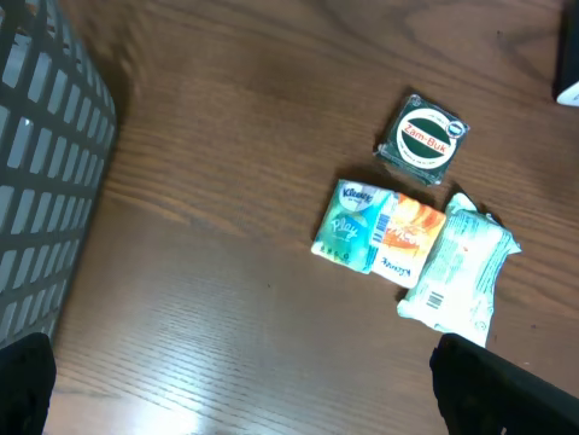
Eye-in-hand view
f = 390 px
Carrying the snack bag at pixel (x=449, y=301) to the mint wipes pack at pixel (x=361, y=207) means a horizontal move to the left in the frame.
Vertical direction in the photo, the mint wipes pack to the dark green round-labelled Zam-Buk tin at pixel (x=427, y=132): up.
For the snack bag at pixel (x=449, y=301) versus the dark green round-labelled Zam-Buk tin at pixel (x=427, y=132) in the camera frame, the vertical direction is down.
Horizontal centring requires the dark green round-labelled Zam-Buk tin at pixel (x=427, y=132) to move toward the left.
